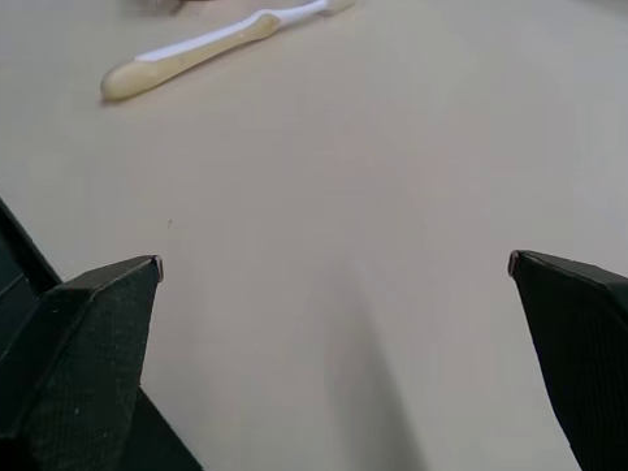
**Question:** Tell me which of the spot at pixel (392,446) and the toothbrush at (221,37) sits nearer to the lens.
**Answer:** The spot at pixel (392,446).

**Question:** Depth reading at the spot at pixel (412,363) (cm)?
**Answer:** 15.3 centimeters.

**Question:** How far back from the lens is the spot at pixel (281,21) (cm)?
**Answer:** 30.7 centimeters.

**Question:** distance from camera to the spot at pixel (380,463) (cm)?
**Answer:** 13.3 centimeters.

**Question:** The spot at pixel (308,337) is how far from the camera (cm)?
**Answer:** 16.0 centimeters.

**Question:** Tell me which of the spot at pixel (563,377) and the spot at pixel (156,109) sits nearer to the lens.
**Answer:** The spot at pixel (563,377).

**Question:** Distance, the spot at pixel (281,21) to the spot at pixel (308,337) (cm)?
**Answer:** 21.9 centimeters.

